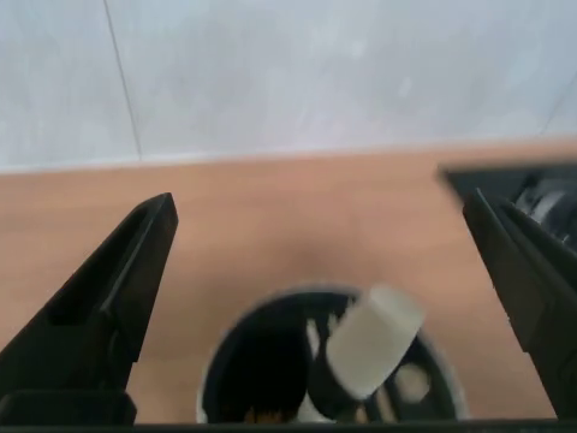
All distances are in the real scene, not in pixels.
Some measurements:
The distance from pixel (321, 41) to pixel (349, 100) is 12 centimetres.
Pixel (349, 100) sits 66 centimetres from the camera.
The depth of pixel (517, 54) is 62 centimetres.
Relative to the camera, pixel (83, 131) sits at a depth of 62 centimetres.
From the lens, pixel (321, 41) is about 58 centimetres away.
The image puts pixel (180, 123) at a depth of 64 centimetres.
